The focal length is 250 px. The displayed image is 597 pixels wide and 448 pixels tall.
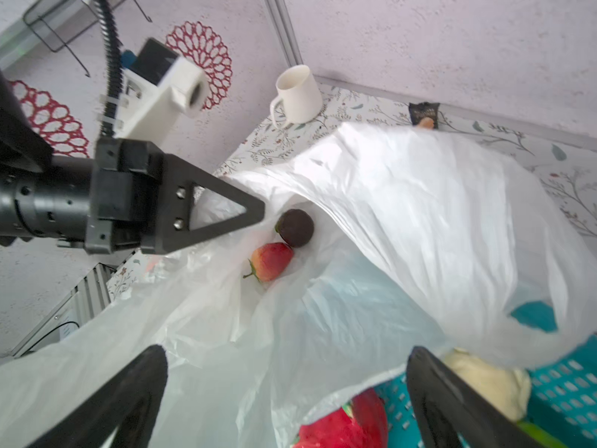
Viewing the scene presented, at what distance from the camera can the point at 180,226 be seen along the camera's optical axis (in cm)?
17.2

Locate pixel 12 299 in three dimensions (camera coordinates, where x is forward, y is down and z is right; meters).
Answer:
(0.534, 0.158, -0.641)

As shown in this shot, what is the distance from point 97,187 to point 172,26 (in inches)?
21.16

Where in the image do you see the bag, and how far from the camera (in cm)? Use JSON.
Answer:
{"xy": [416, 217], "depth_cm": 15.6}

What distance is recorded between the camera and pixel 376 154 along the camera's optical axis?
0.536ft

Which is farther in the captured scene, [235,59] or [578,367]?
[235,59]

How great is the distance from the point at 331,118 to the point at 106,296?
25.07 inches

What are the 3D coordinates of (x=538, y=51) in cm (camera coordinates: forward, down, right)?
(35.9, -22.6, 33.4)

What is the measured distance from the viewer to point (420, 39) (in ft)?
1.470

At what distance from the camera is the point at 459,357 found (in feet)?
0.809

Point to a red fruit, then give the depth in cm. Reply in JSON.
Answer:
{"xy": [272, 260], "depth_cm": 37.9}

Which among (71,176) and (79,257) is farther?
(79,257)

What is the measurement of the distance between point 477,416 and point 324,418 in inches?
8.19

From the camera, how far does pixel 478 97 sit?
452mm

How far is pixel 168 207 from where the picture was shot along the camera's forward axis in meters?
0.165

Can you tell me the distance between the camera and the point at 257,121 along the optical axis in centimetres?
74.0

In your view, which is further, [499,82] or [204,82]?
[499,82]

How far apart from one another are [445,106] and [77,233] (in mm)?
576

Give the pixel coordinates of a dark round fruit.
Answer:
(295, 228)

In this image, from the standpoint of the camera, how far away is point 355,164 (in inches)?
6.64
